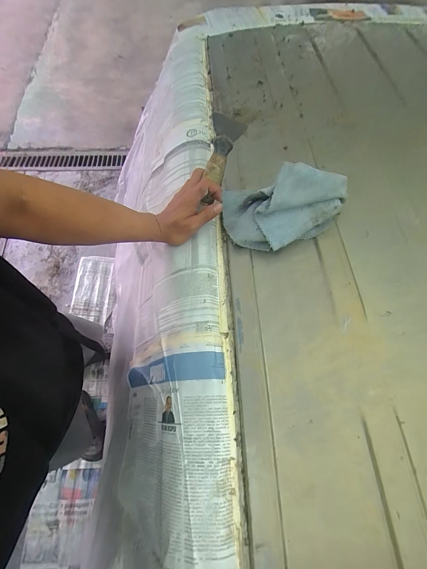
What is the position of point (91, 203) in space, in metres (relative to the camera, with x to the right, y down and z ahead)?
(-0.175, -0.116, 0.392)

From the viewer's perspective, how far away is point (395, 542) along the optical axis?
304 mm

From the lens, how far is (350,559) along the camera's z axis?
0.304 meters

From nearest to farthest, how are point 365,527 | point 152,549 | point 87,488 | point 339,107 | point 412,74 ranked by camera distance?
point 365,527, point 152,549, point 339,107, point 412,74, point 87,488

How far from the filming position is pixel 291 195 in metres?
0.437

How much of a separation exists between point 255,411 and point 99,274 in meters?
1.290

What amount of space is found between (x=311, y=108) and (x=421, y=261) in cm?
44.5

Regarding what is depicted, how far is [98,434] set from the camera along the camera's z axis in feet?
3.684

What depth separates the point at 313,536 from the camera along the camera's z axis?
313 mm

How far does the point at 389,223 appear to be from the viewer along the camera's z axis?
48.9 centimetres

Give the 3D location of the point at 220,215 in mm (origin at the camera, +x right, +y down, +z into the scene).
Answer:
(13, -129, 513)

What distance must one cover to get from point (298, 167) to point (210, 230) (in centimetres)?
17.9

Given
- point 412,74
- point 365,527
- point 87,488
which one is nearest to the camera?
point 365,527

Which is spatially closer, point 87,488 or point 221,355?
point 221,355

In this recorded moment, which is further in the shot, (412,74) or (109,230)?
(412,74)

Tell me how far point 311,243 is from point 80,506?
1.289 m

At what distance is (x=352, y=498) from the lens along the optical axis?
321 mm

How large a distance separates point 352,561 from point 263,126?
74.1 cm

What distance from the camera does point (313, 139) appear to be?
618 millimetres

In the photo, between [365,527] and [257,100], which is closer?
[365,527]

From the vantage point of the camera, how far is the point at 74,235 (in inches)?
15.59

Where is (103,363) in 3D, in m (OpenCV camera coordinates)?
(-0.519, 0.372, 1.288)

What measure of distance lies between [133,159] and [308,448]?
1129 millimetres
